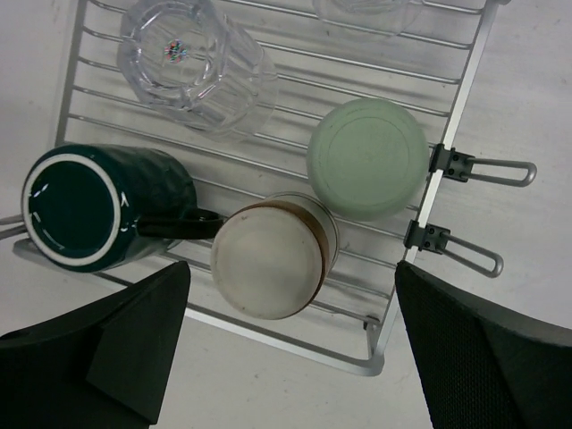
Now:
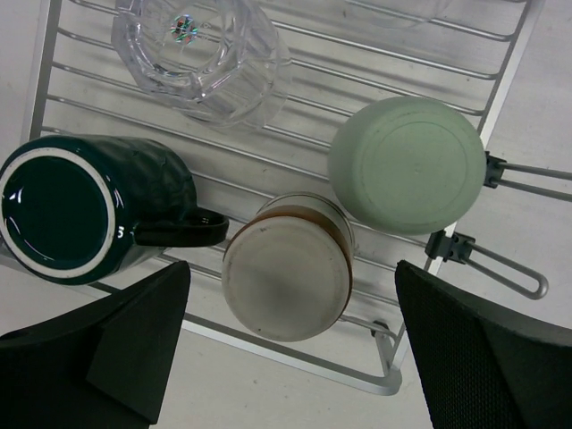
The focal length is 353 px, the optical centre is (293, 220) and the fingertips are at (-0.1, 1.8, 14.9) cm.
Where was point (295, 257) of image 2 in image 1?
[272, 242]
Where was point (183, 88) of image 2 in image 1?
[176, 100]
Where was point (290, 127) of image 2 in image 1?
[280, 134]
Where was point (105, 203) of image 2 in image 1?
[112, 201]
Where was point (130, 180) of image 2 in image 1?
[135, 183]
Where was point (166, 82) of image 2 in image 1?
[161, 95]
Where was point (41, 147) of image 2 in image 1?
[62, 154]
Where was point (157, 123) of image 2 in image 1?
[164, 136]
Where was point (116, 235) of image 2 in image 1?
[121, 229]
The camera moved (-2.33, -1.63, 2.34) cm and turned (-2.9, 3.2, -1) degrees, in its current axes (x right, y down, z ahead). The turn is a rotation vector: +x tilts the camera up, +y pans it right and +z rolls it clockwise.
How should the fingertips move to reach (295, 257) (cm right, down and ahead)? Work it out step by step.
Same point in image 1: (272, 242)
Lens distortion: small
With the camera's turn undone = (272, 242) rotated by (2.9, -3.2, 1) degrees = (252, 224)
Disparity in x = 252 - 295 = -43 px
Pixels from centre = 252 - 293 = -41 px
Depth = (focal length × move right - pixels from centre × move ahead) / disparity = (353 × (-2.33) - (-41) × 2.34) / (-43) = (-822.49 - (-95.94)) / (-43) = -726.55 / (-43) = 16.9 cm
Right of the camera = (x - centre x) × depth / focal length = (295 - 293) × 16.9 / 353 = 0.1 cm
Down from the camera = (y - centre y) × depth / focal length = (257 - 220) × 16.9 / 353 = 1.8 cm
Offset = (right, down, depth) - fingertips = (0.1, 1.8, 16.9) - (-0.1, 1.8, 14.9) = (0.2, 0.0, 2.0) cm
Is that point where the fingertips would close? maybe
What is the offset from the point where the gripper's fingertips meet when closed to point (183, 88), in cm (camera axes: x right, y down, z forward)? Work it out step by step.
Same point in image 1: (176, 100)
Lens distortion: small
With the camera's turn undone = (176, 100) rotated by (2.9, -3.2, 1) degrees = (154, 75)
Disparity in x = 154 - 183 = -29 px
Pixels from centre = 154 - 293 = -139 px
Depth = (focal length × move right - pixels from centre × move ahead) / disparity = (353 × (-2.33) - (-139) × 2.34) / (-29) = (-822.49 - (-325.26)) / (-29) = -497.23 / (-29) = 17.1 cm
Right of the camera = (x - centre x) × depth / focal length = (183 - 293) × 17.1 / 353 = -5.3 cm
Down from the camera = (y - centre y) × depth / focal length = (88 - 220) × 17.1 / 353 = -6.4 cm
Offset = (right, down, depth) - fingertips = (-5.3, -6.4, 17.1) - (-0.1, 1.8, 14.9) = (-5.2, -8.2, 2.2) cm
Is that point where the fingertips would close? no
